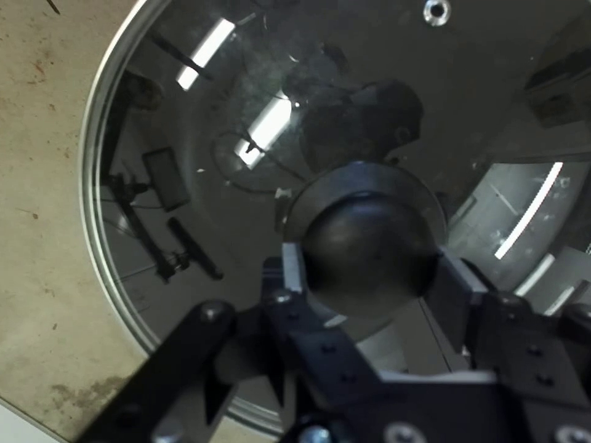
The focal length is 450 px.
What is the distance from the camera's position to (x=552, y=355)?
97 millimetres

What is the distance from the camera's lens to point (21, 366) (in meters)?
1.286

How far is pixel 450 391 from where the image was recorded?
0.311ft

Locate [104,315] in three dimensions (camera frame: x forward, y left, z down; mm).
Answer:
(1227, 527, 260)

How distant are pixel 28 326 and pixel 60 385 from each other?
0.203 m

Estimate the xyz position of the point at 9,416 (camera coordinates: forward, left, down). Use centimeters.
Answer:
(128.8, 83.3, 56.8)

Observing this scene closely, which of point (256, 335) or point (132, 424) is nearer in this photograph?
point (132, 424)

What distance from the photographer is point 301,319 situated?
0.378 feet

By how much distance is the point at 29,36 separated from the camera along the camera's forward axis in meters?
1.008

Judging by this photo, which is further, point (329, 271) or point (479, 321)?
point (329, 271)

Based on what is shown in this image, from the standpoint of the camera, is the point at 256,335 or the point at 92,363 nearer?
the point at 256,335

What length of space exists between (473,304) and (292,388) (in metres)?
0.062

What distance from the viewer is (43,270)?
46.90 inches

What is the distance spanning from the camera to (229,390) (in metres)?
0.117

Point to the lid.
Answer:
(218, 203)

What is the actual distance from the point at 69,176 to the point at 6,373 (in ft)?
2.140

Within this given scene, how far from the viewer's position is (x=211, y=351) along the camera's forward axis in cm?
10.1
